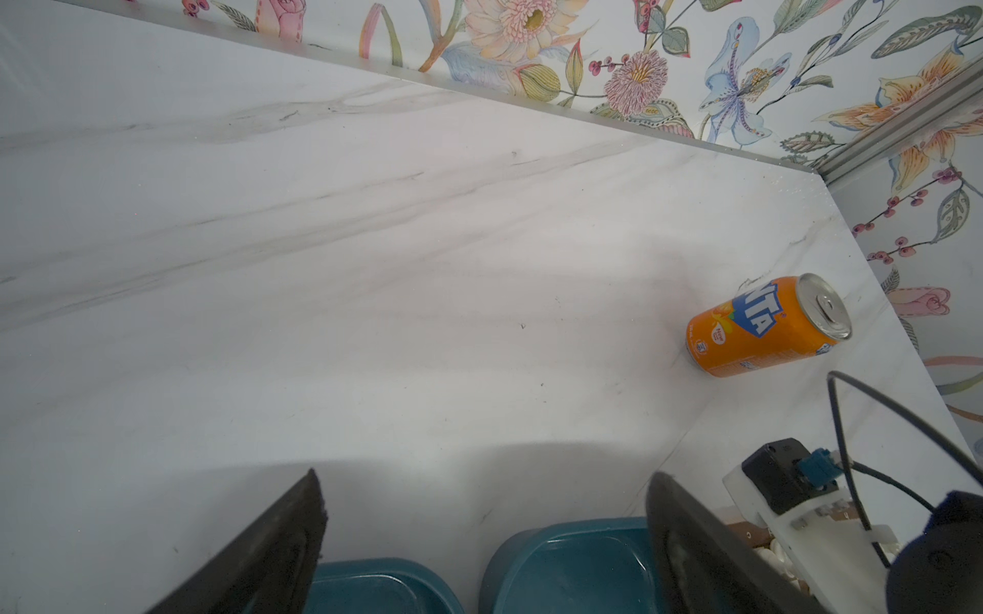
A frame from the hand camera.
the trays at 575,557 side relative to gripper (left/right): right
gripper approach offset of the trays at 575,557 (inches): 3.5
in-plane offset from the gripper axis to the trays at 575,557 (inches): right: 2.7; down: 7.5
